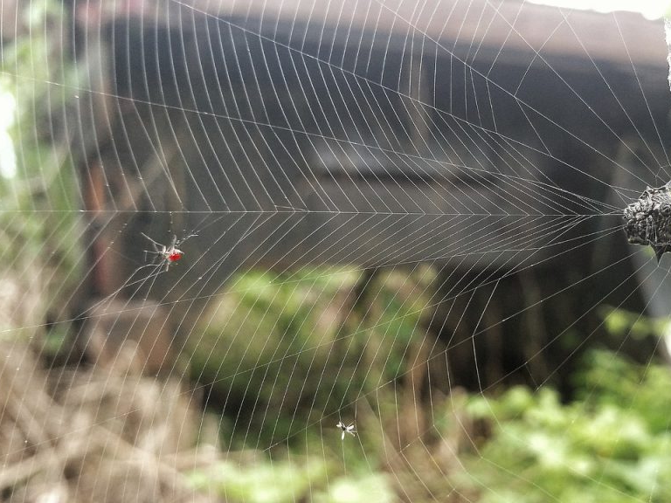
Between the spot at pixel 658,69 and the spider located at 656,220, what's the distance in centimeters? Don't use digits.
five centimetres
Between the spot at pixel 289,43 and the spot at pixel 521,82, what's the distance in centimeters? Don't use digits.
five centimetres
Of the spider located at 656,220 and the spot at pixel 192,72, which lies nearer to the camera?
the spider located at 656,220
Could you estimate how far the spot at pixel 521,82 is from the camera in centimeters? Don't use digits.
fifteen centimetres
Is the camera more than 9 centimetres away from the spot at pixel 289,43?
yep
